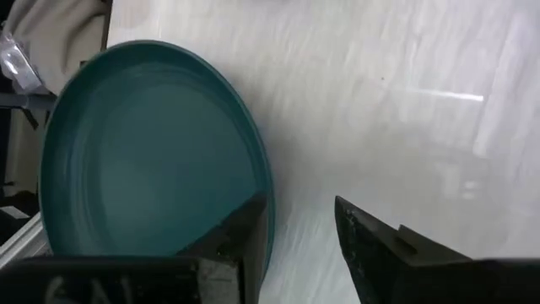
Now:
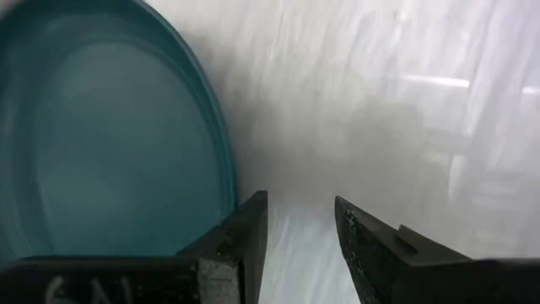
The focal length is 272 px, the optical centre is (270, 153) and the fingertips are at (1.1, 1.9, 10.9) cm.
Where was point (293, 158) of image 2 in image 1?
[311, 167]
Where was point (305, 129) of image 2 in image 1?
[321, 142]
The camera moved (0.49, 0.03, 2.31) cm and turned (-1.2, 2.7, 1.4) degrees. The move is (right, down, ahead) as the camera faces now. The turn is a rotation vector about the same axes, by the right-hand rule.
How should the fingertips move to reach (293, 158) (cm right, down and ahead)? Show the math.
Match in image 1: (311, 167)
Lens distortion: small
Corrected for the turn = (311, 167) rotated by (1.2, -2.7, -1.4) degrees = (298, 160)
Shift in x = 298 - 293 = 5 px, too small to triangulate
Estimated depth ≈ 12.2 cm
Right of the camera = (x - centre x) * depth / focal length = (293 - 270) * 12.2 / 272 = 1.0 cm
Down from the camera = (y - centre y) * depth / focal length = (158 - 153) * 12.2 / 272 = 0.2 cm
Offset = (right, down, depth) - fingertips = (1.0, 0.2, 12.2) - (1.1, 1.9, 10.9) = (-0.1, -1.7, 1.3) cm
Would the fingertips close on that exact spot? no
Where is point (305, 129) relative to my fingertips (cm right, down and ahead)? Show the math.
Match in image 1: (321, 142)
Lens distortion: small
Corrected for the turn = (321, 142) rotated by (1.2, -2.7, -1.4) degrees = (308, 135)
Shift in y = 135 - 129 = 6 px, too small to triangulate
Estimated depth ≈ 11.9 cm
Right of the camera = (x - centre x) * depth / focal length = (305 - 270) * 11.9 / 272 = 1.5 cm
Down from the camera = (y - centre y) * depth / focal length = (129 - 153) * 11.9 / 272 = -1.1 cm
Offset = (right, down, depth) - fingertips = (1.5, -1.1, 11.9) - (1.1, 1.9, 10.9) = (0.4, -3.0, 1.0) cm
Would the fingertips close on that exact spot? no
